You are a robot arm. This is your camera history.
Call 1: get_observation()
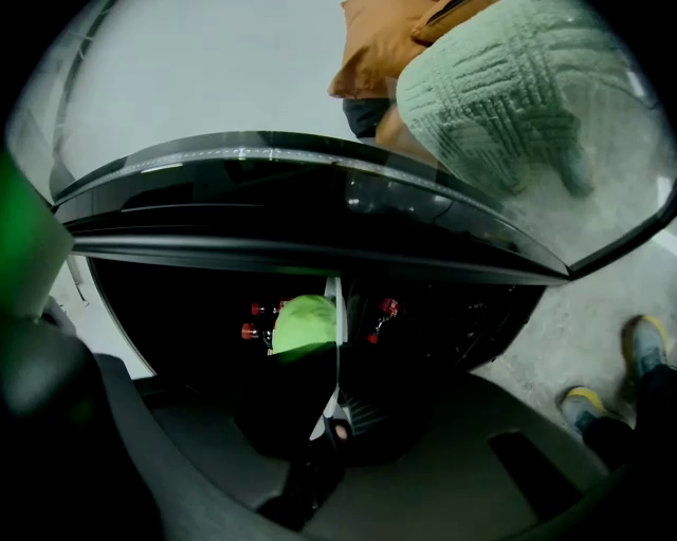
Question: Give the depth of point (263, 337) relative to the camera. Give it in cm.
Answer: Depth: 26 cm.

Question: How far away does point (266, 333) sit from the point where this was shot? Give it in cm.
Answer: Roughly 26 cm.

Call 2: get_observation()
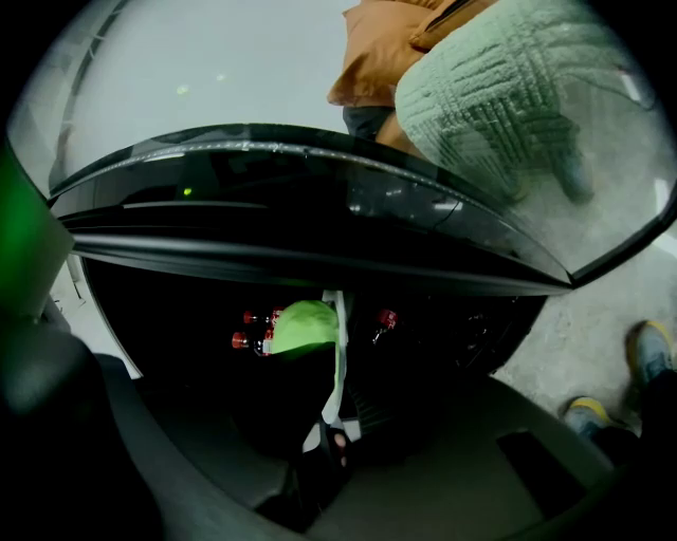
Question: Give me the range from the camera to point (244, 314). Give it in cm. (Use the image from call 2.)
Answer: I'd say 30 cm.

